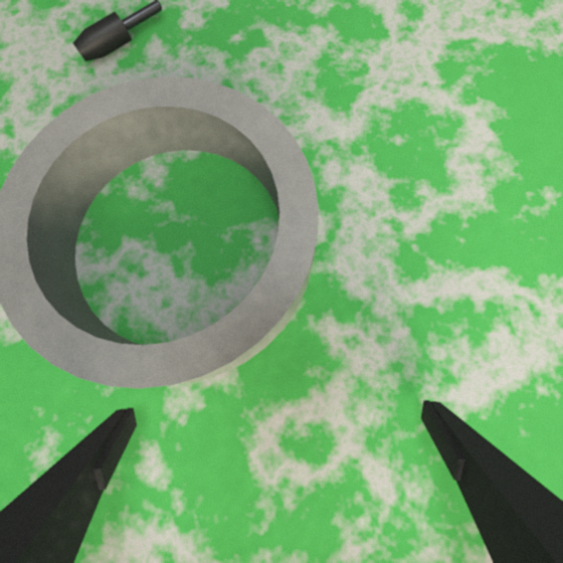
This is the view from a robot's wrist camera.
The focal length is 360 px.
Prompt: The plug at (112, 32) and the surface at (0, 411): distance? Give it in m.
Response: 0.147 m

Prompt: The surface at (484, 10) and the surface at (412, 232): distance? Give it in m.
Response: 0.105 m

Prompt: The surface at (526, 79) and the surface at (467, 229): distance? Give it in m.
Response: 0.069 m

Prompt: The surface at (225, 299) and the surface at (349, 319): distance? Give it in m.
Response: 0.043 m

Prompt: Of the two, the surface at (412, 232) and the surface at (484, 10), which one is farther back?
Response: The surface at (484, 10)

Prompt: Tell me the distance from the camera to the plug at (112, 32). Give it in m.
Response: 0.142 m

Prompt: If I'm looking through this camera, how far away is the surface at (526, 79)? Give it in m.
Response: 0.139 m

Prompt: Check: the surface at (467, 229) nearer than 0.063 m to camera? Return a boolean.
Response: False

